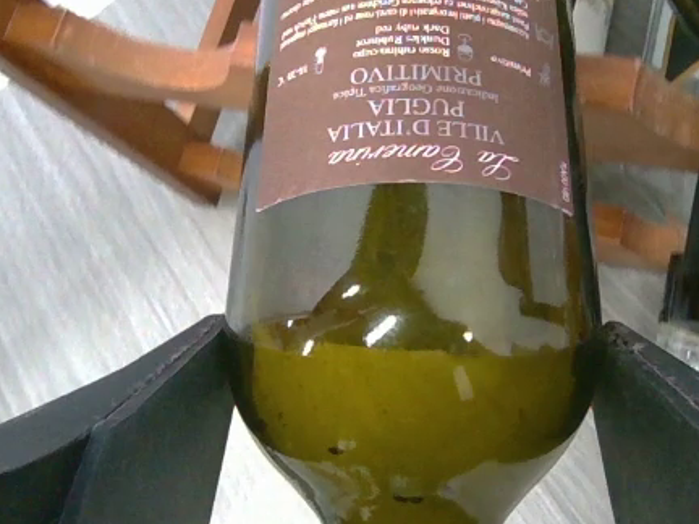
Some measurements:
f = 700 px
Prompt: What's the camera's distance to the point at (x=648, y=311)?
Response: About 11.8in.

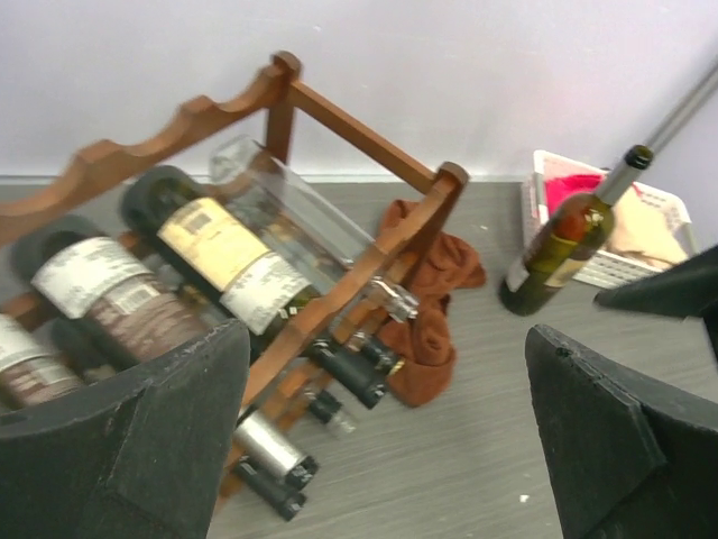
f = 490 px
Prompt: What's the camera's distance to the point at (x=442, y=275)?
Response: About 25.7in.

